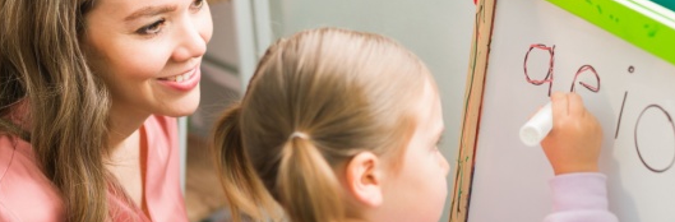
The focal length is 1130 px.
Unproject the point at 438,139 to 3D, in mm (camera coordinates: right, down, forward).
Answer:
(86, 25, 959)

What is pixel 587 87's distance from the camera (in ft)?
3.24

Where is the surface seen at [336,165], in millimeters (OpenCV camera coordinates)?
(-1, 43, 896)

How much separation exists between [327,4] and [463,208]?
0.68 m

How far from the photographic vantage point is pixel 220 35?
2.05 metres

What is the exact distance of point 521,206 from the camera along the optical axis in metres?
1.11

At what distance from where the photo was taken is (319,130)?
885mm

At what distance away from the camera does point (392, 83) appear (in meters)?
0.90

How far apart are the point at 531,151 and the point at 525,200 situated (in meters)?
0.05

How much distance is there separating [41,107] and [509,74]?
47 cm

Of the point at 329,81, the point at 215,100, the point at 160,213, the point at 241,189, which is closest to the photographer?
the point at 329,81

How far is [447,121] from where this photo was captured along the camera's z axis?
165 centimetres

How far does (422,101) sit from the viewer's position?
0.92 metres

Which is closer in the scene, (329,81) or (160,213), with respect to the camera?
(329,81)

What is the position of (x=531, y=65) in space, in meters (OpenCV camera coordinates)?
(0.18, -0.04, 1.06)

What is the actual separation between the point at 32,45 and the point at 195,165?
2.95 ft

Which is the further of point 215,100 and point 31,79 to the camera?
point 215,100

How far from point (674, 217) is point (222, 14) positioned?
4.00 feet

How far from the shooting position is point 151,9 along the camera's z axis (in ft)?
3.73

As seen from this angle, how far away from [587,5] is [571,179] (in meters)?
0.15

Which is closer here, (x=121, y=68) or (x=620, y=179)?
(x=620, y=179)

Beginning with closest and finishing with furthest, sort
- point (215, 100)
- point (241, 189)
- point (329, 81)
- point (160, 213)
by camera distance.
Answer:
1. point (329, 81)
2. point (241, 189)
3. point (160, 213)
4. point (215, 100)

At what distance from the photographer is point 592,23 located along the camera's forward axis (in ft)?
3.14
